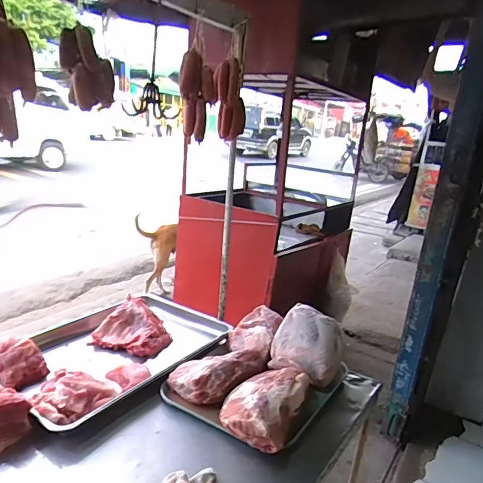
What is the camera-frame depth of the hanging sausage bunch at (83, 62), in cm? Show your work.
Edge pixels: (79, 23), (100, 107)
True size parallel to the image plane ~ 16.5 cm
Size in pixels = sqrt((100 - 79)**2 + (107 - 23)**2) = 87 px
Focal length ~ 410 px
Distance from the camera = focal length * true size / size in pixels = 410 * 16.5 / 87 = 77.8 cm
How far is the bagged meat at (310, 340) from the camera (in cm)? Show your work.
Edge pixels: (302, 303), (277, 369)
True size parallel to the image plane ~ 18.2 cm
Size in pixels = sqrt((302 - 277)**2 + (369 - 303)**2) = 71 px
Distance from the camera = focal length * true size / size in pixels = 410 * 18.2 / 71 = 105.1 cm
